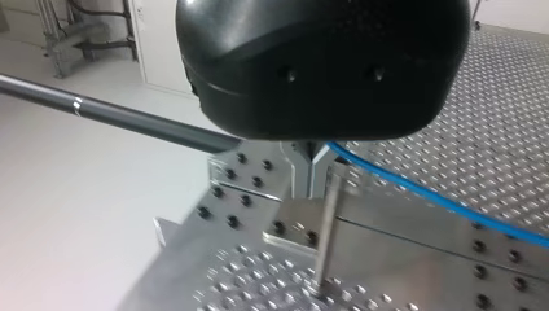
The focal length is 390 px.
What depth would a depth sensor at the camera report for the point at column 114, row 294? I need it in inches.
approx. 44 inches

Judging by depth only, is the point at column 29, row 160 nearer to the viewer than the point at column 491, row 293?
no

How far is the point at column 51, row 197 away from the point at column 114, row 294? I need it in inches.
approx. 19 inches

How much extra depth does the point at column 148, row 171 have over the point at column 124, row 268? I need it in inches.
approx. 12 inches

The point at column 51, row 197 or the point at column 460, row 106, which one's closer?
the point at column 460, row 106

